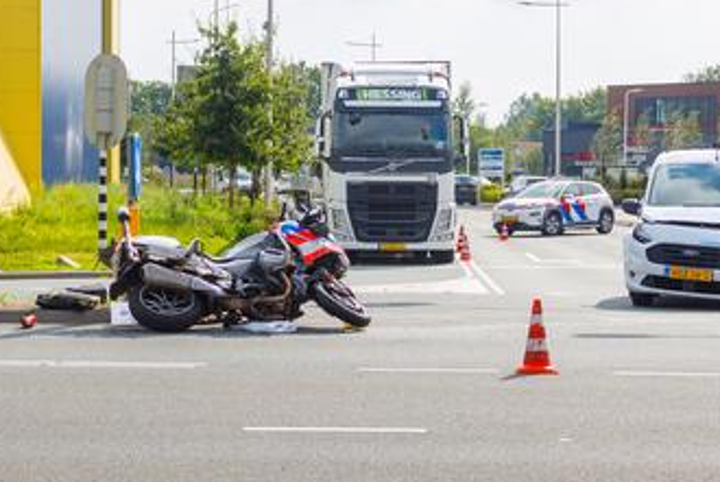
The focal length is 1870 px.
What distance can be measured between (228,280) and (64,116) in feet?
101

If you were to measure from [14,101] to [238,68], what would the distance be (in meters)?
6.88

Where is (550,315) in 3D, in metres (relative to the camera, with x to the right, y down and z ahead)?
(2.08, 0.81, 20.42)

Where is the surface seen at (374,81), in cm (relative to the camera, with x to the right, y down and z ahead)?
(25, -283, 3323)

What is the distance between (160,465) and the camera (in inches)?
369

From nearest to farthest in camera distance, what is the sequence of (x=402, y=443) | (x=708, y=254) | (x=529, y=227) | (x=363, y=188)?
(x=402, y=443)
(x=708, y=254)
(x=363, y=188)
(x=529, y=227)

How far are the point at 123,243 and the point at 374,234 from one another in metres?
15.7

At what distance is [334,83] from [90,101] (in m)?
7.24

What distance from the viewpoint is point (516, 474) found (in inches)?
362

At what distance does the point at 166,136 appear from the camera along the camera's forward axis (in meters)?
51.0

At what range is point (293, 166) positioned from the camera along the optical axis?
53.4 meters

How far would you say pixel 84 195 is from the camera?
143ft

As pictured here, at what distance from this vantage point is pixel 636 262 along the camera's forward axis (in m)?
21.6

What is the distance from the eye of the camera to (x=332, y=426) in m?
10.9

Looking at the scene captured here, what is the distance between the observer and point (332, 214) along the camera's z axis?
3347 cm

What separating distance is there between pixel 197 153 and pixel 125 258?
31085 millimetres

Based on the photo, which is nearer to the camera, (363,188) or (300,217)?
(300,217)

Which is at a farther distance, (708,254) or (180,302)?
(708,254)

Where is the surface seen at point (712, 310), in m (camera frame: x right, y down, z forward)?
(4.08, 0.81, 21.74)

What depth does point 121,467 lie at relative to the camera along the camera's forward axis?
9286mm

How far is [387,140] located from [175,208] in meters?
10.3

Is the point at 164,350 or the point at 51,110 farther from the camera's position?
the point at 51,110

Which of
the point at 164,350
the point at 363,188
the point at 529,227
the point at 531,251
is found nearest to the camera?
the point at 164,350
